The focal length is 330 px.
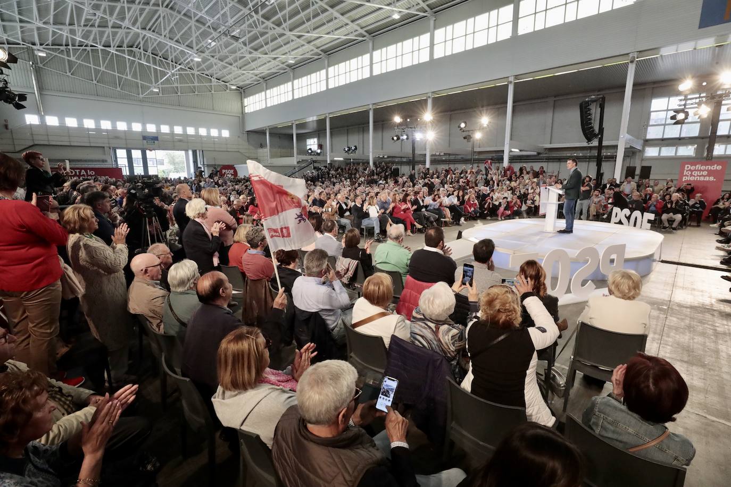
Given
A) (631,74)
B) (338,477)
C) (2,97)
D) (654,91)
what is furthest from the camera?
(654,91)

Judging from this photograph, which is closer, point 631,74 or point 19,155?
point 631,74

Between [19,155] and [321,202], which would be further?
[19,155]

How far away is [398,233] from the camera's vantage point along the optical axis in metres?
4.13

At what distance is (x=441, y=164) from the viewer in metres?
24.5

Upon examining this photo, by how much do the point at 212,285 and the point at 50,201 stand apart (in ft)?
8.54

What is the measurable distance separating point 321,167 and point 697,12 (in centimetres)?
2189

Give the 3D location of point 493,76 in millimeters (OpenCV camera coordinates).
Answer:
(5779, -7557, 15047)

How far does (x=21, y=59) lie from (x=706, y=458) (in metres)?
34.0

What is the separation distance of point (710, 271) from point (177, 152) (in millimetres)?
36033

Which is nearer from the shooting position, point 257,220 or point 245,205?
point 257,220

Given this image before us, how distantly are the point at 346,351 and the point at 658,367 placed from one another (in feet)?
6.83

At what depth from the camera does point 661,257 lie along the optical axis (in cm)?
688

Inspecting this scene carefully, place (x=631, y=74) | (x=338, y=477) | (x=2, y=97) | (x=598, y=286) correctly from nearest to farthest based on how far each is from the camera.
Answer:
(x=338, y=477) → (x=598, y=286) → (x=2, y=97) → (x=631, y=74)

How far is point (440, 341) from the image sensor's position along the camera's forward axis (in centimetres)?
204

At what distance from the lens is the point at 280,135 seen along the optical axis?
1390 inches

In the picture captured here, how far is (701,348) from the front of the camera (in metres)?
3.34

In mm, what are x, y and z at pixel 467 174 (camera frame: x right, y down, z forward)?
(5197, -3523, 16906)

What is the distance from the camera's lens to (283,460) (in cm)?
117

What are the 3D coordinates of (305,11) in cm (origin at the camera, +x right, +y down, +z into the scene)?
(-324, -1247, 1789)

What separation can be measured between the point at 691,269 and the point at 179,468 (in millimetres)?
8127

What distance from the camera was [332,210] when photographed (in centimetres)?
920

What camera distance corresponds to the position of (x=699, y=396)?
2625 mm
